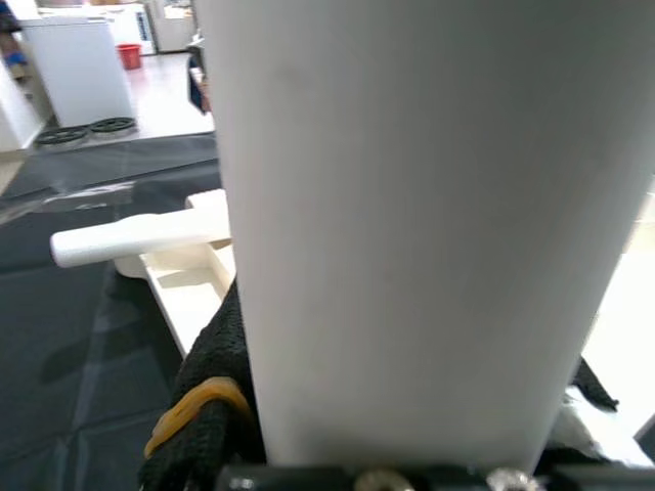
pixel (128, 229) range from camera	29.1cm
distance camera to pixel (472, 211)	4.8cm
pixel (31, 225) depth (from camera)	43.7cm
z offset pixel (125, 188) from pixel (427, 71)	46.6cm
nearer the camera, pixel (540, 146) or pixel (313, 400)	pixel (540, 146)
